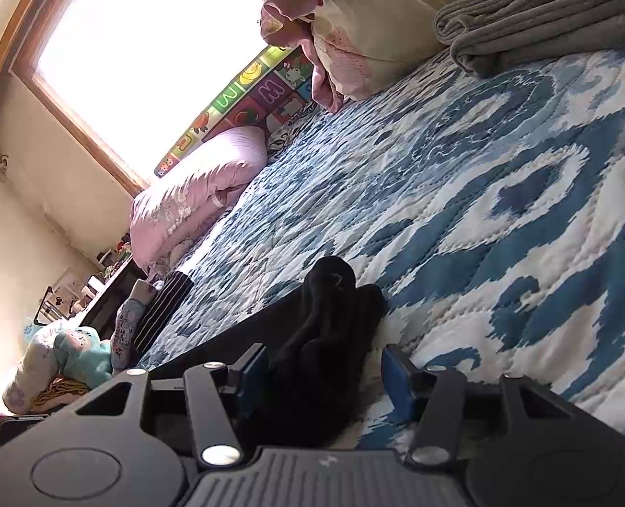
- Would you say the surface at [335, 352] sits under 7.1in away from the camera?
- Yes
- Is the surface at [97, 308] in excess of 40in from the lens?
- Yes
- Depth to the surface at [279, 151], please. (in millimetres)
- Around 1611mm
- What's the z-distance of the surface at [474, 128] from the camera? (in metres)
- Around 0.253m
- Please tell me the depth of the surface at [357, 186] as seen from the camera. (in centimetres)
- Around 36.2cm
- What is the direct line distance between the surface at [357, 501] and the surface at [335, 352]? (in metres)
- Around 0.097m
